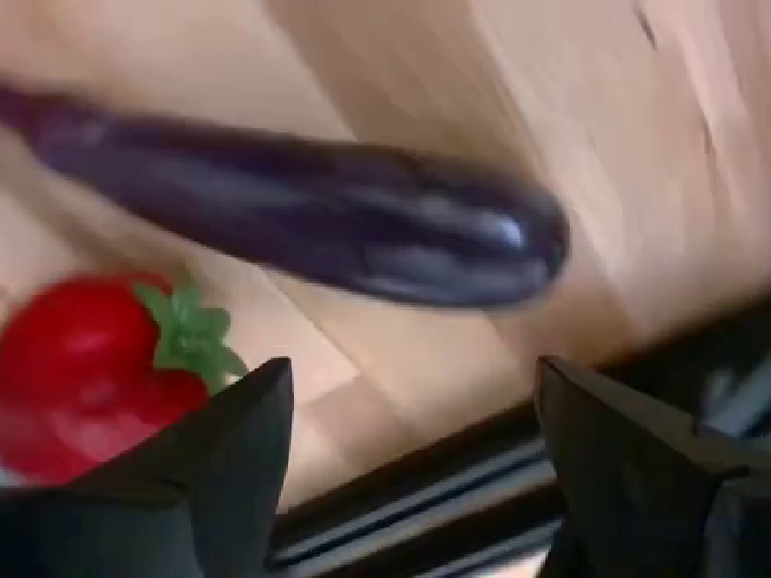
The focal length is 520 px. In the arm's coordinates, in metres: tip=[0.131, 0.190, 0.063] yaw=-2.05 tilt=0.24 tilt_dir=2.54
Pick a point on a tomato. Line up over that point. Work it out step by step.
Tomato: pixel (110, 360)
Where the gripper would land: (417, 283)
Offset right in the image ~ -0.083 m
Offset up in the image ~ -0.018 m
Image right, in the arm's axes = (cos(yaw), sin(yaw)) = (cos(-2.05), sin(-2.05)) = (-0.461, -0.887)
Image up, in the arm's axes = (-sin(yaw), cos(yaw)) = (0.887, -0.461)
Move = offset right * image right + offset up * image up = -0.083 * (-0.461, -0.887) + (-0.018) * (0.887, -0.461) = (0.022, 0.082) m
New position = tip + move = (0.131, 0.190) + (0.022, 0.082) = (0.153, 0.272) m
Distance to move = sqrt(0.022**2 + 0.082**2) = 0.085 m
Lined up already (within 0.02 m)? 0.085 >= 0.02, so no
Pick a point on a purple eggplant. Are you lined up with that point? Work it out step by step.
Purple eggplant: pixel (408, 227)
Where the gripper would land: (417, 283)
Offset right in the image ~ -0.003 m
Offset up in the image ~ 0.015 m
Image right, in the arm's axes = (cos(yaw), sin(yaw)) = (cos(-2.05), sin(-2.05)) = (-0.461, -0.887)
Image up, in the arm's axes = (-sin(yaw), cos(yaw)) = (0.887, -0.461)
Move = offset right * image right + offset up * image up = -0.003 * (-0.461, -0.887) + 0.015 * (0.887, -0.461) = (0.015, -0.004) m
New position = tip + move = (0.131, 0.190) + (0.015, -0.004) = (0.146, 0.186) m
Distance to move = sqrt(0.015**2 + (-0.004)**2) = 0.016 m
Lined up (within 0.02 m)? 0.016 < 0.02, so yes
